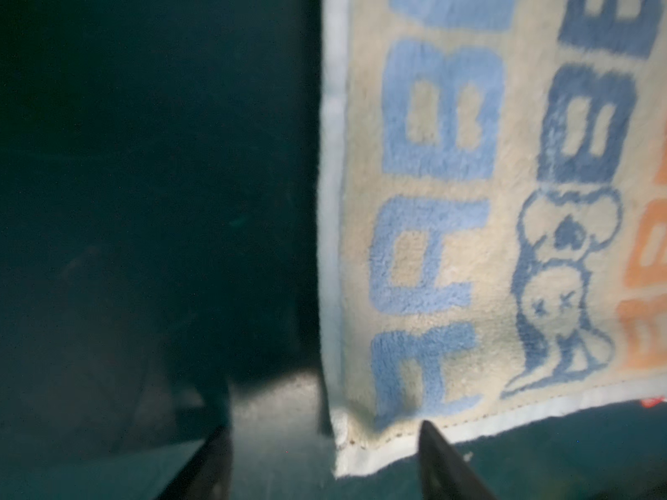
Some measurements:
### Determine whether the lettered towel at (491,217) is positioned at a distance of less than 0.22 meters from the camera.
yes

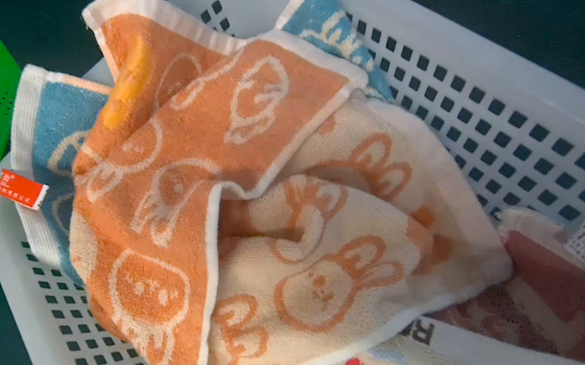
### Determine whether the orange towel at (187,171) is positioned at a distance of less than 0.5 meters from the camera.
yes

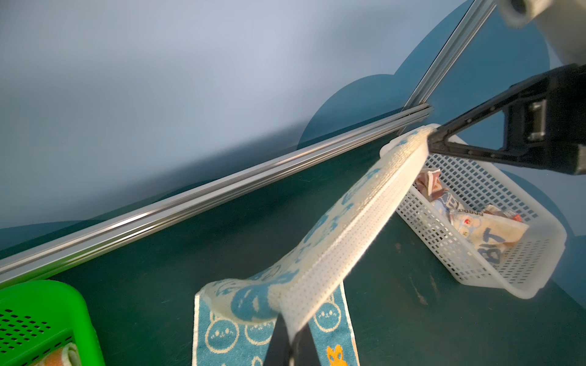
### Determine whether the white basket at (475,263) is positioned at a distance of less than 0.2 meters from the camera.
no

